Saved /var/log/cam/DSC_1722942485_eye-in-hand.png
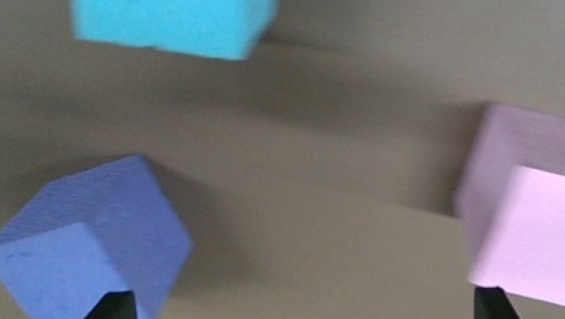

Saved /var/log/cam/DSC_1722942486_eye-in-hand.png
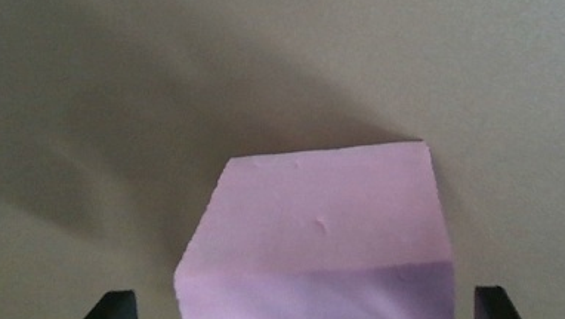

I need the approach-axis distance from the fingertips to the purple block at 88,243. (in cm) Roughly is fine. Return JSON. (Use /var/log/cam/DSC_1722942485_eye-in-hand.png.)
{"estimate_cm": 9}

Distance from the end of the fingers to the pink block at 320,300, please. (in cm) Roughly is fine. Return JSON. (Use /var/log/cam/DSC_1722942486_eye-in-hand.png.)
{"estimate_cm": 4}

